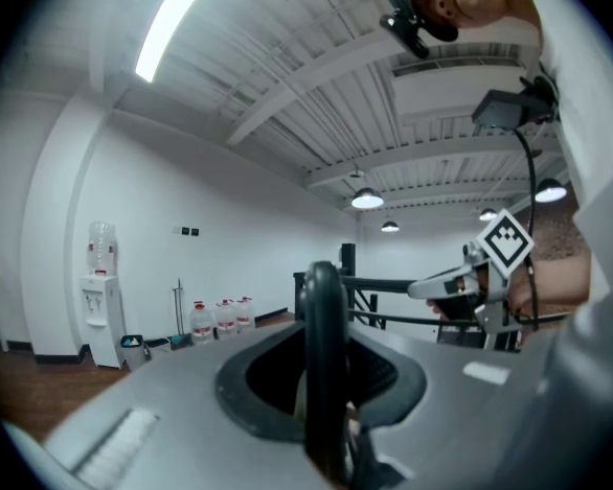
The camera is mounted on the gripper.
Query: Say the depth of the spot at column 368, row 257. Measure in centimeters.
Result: ~590.9 cm
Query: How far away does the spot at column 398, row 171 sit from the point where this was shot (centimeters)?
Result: ~295.1 cm
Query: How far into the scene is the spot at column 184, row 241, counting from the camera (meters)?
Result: ~1.548 m
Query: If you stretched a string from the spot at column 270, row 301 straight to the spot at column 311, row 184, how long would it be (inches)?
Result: ~95.1 in
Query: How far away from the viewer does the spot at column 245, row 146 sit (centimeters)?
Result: ~208.3 cm
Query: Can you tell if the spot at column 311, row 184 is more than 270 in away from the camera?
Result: nope
